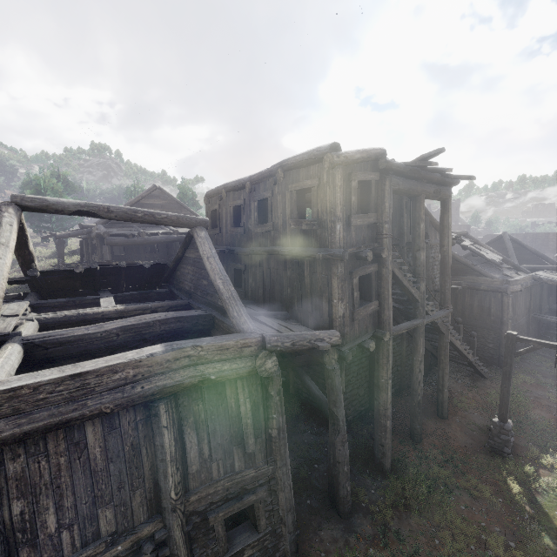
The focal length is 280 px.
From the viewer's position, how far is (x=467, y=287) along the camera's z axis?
18.6m

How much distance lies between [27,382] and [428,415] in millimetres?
14665

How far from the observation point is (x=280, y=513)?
22.1ft

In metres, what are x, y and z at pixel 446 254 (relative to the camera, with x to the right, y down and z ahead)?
(7.10, -1.01, 11.80)

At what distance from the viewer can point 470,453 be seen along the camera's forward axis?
10.8 metres

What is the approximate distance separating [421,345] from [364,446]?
4404mm

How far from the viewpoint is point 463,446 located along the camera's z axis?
36.6 ft

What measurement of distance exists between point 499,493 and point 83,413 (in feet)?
40.4

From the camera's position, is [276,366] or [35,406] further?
[276,366]

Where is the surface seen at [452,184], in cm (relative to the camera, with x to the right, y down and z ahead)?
(699, -378, 1116)

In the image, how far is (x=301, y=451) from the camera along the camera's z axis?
10516 mm

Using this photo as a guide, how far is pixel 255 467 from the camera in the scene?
619cm

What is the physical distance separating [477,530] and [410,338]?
26.4 feet

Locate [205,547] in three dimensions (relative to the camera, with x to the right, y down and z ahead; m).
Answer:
(-1.48, 5.50, 5.69)

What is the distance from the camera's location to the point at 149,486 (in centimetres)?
500

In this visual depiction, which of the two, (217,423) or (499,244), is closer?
(217,423)

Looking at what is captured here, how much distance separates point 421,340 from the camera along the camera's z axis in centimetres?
1083

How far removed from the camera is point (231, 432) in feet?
19.2

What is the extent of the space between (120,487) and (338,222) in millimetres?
7389

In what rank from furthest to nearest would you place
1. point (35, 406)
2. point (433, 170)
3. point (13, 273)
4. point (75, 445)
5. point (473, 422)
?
point (13, 273) → point (473, 422) → point (433, 170) → point (75, 445) → point (35, 406)

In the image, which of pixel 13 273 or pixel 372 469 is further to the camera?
pixel 13 273

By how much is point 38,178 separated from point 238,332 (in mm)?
37828

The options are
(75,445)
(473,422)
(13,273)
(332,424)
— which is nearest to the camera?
(75,445)
